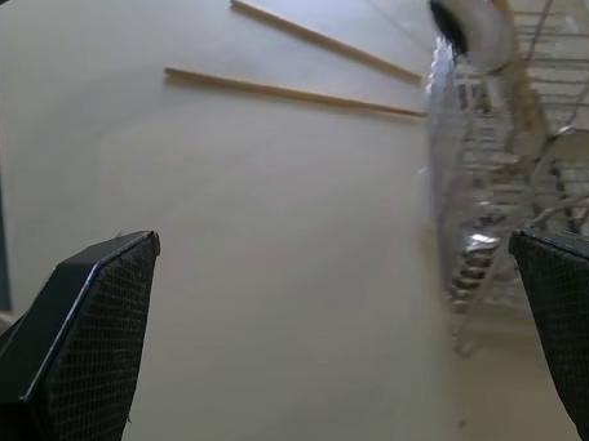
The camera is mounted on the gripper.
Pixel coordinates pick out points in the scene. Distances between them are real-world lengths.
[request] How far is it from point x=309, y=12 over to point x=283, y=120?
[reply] 18.4 cm
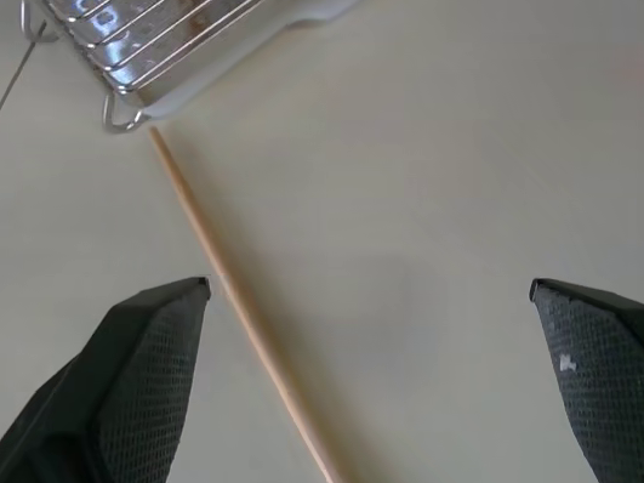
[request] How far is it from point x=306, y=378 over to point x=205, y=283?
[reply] 6.4 cm
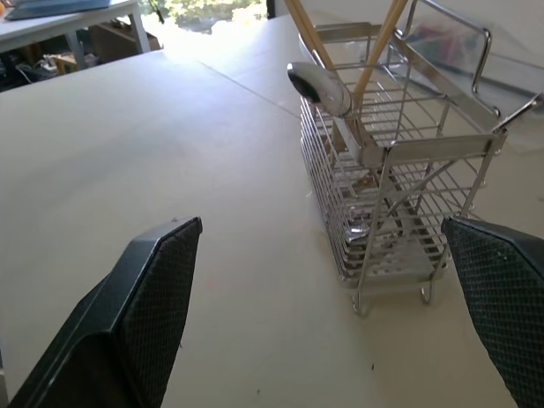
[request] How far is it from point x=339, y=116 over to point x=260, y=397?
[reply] 17.9 cm
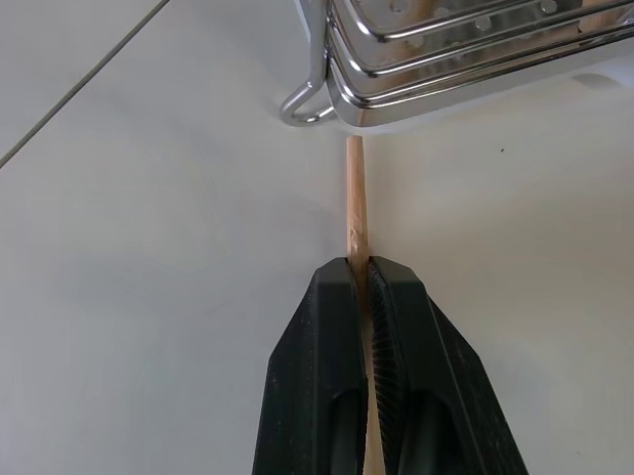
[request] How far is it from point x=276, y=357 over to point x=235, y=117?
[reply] 7.5 cm
